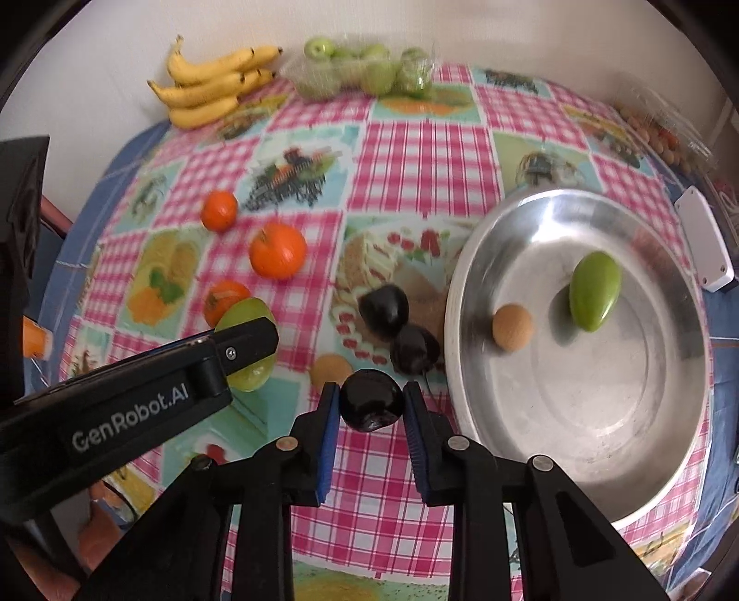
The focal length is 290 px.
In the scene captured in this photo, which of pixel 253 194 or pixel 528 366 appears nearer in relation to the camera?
pixel 528 366

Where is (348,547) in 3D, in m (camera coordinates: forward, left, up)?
(0.133, 0.012, -0.142)

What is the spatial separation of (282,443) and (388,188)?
201 mm

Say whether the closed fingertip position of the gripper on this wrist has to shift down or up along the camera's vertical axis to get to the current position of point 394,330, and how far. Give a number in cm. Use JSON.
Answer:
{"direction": "up", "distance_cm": 2.9}

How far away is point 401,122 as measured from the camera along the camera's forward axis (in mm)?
237

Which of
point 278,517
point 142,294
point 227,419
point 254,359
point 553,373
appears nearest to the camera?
point 278,517

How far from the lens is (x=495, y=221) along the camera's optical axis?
0.500 feet

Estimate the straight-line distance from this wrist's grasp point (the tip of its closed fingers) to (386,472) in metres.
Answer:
0.058

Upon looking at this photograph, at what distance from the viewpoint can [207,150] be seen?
28.3 cm

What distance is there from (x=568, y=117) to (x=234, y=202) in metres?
0.400

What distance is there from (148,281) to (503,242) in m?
0.322

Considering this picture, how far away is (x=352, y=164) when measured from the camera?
22.7 centimetres

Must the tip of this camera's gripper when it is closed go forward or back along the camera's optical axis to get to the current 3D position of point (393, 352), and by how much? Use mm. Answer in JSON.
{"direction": "forward", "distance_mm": 26}

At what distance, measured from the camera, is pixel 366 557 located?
0.424 ft

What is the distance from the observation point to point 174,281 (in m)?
0.220

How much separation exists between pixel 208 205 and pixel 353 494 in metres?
0.246

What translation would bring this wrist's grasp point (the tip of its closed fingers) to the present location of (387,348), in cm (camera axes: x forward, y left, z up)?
(4.3, -1.1, 1.8)

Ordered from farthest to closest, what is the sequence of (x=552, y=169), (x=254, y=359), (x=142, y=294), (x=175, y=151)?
(x=175, y=151) > (x=142, y=294) > (x=552, y=169) > (x=254, y=359)

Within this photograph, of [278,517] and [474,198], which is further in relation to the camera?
[474,198]

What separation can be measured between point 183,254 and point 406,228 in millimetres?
210

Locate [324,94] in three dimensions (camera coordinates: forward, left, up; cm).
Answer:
(25.9, 5.2, 26.7)

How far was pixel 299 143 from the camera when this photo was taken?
9.79 inches

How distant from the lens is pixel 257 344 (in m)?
0.122

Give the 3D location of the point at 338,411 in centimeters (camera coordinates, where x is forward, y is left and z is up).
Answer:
(11.1, 1.2, -3.8)

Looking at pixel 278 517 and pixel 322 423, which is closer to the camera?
pixel 278 517

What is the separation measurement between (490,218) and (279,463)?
0.539 feet

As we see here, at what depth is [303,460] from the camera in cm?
7.4
